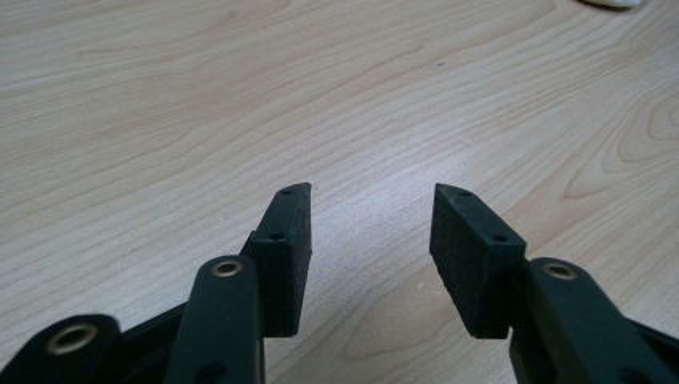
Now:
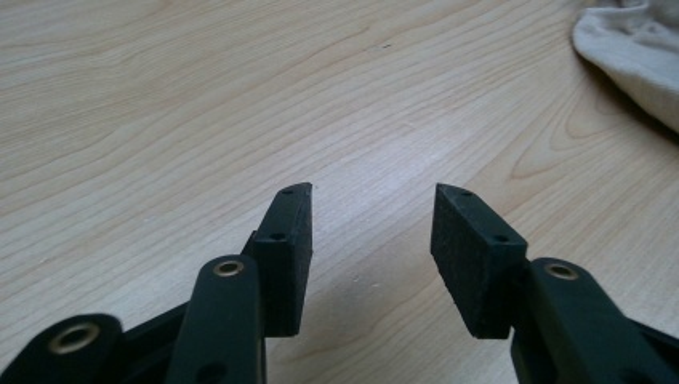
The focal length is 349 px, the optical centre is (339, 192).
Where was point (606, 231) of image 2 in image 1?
[662, 254]
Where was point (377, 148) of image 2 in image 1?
[434, 161]
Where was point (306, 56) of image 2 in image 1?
[364, 71]
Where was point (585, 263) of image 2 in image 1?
[642, 284]
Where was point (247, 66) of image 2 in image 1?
[309, 78]
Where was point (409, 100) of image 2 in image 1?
[463, 117]
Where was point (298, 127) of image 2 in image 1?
[359, 138]
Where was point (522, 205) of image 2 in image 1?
[577, 224]
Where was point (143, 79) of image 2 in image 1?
[213, 85]
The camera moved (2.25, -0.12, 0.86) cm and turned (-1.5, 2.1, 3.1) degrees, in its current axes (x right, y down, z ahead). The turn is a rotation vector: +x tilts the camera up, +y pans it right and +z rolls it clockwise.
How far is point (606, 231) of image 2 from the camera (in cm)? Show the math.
Same point in image 1: (662, 254)
Lens distortion: small
With the camera's turn undone = (662, 254) rotated by (1.5, -2.1, -3.1) degrees = (640, 226)
Disparity in x = 640 − 606 = 34 px
Pixels from centre = 640 − 339 = 301 px
Depth = (focal length × move right − pixels from centre × move ahead) ÷ disparity = (349 × 2.25 − 301 × 0.86) ÷ 34 = (785.25 − 258.86) ÷ 34 = 526.39 ÷ 34 = 15.5 cm
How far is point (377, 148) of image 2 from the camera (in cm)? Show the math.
Same point in image 1: (434, 161)
Lens distortion: small
With the camera's turn undone = (434, 161) rotated by (1.5, -2.1, -3.1) degrees = (419, 147)
Disparity in x = 419 − 377 = 42 px
Pixels from centre = 419 − 339 = 80 px
Depth = (focal length × move right − pixels from centre × move ahead) ÷ disparity = (349 × 2.25 − 80 × 0.86) ÷ 42 = (785.25 − 68.8) ÷ 42 = 716.45 ÷ 42 = 17.1 cm
